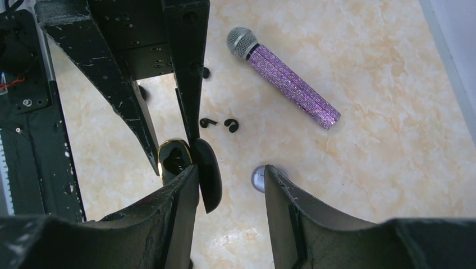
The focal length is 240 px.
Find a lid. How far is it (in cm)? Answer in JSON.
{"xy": [208, 176], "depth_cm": 15.9}
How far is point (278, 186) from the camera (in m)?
0.104
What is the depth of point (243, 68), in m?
0.450
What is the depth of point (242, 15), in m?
0.459
